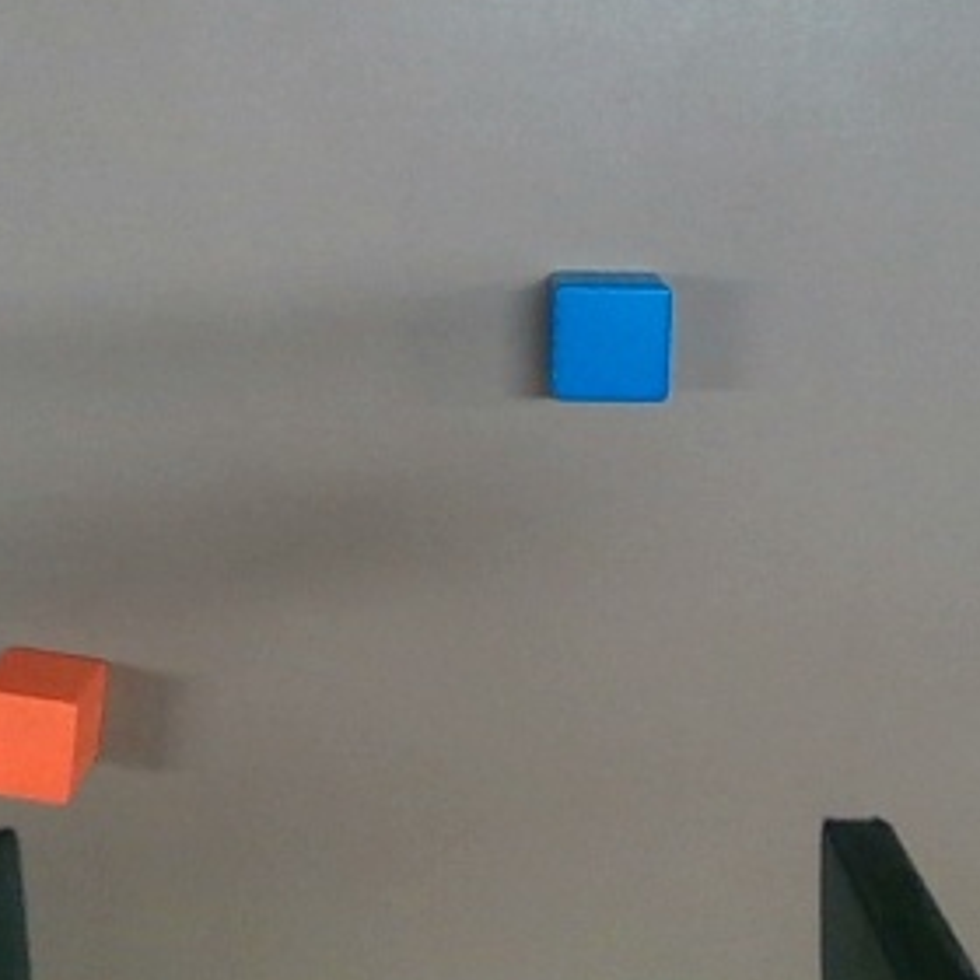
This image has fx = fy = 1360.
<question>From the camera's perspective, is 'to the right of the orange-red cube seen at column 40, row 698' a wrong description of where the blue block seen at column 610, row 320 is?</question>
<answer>no</answer>
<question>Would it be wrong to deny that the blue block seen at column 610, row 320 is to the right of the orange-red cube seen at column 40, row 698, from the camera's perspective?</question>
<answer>yes</answer>
